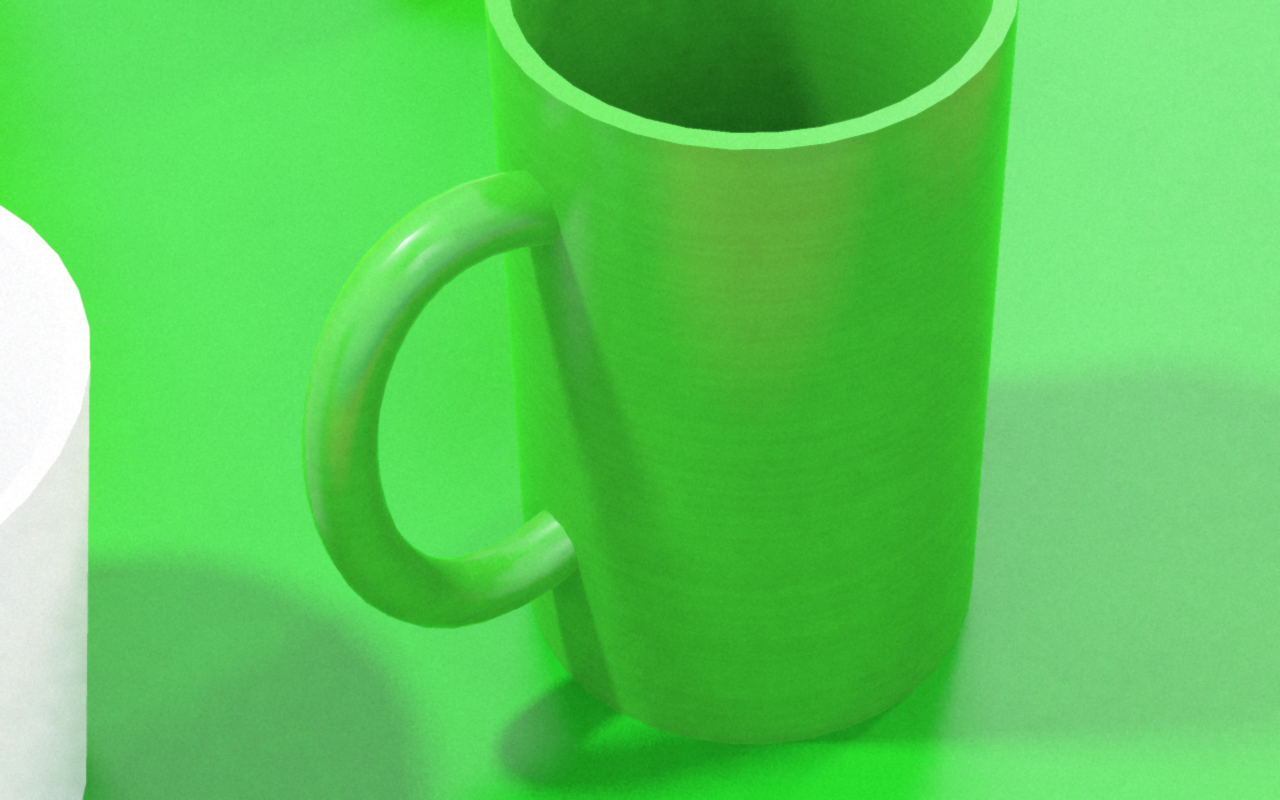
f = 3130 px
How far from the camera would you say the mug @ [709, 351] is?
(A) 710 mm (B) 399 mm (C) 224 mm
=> B
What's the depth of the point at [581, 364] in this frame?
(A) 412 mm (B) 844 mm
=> A
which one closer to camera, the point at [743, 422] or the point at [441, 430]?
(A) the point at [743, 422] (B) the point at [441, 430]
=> A
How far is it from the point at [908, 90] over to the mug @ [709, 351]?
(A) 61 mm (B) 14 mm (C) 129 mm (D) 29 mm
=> A
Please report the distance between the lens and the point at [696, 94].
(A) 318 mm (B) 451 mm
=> B
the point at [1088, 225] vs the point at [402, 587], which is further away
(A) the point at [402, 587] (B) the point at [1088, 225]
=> B
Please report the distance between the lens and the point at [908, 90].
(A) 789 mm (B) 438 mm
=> B
